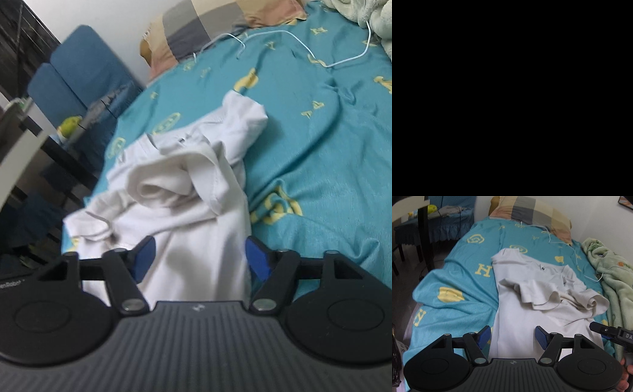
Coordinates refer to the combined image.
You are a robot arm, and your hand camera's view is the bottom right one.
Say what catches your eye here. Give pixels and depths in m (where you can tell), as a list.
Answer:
- bed (460, 289): 0.228 m
- collar (542, 267): 0.337 m
- white shirt (527, 316)

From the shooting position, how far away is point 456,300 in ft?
0.696

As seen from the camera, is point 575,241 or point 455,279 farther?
point 575,241

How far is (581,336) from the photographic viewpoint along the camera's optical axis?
0.084 meters

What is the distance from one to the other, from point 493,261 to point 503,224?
1.504 feet

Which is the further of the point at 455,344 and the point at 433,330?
the point at 433,330

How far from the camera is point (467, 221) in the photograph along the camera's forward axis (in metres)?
0.653

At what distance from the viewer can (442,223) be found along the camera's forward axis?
1.870ft

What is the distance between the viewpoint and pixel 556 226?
747 mm

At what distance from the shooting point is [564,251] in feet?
1.927

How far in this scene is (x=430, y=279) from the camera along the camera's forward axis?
0.760 feet

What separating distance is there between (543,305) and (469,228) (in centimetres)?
91.0

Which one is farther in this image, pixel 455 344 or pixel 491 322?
pixel 491 322

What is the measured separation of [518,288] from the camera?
19.9cm

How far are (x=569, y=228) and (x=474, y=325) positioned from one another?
1122 millimetres

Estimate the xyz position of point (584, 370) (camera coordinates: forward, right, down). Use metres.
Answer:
(0.043, 0.039, 0.038)

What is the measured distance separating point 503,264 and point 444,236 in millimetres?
790

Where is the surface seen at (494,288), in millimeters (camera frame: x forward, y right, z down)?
(266, -47, -31)
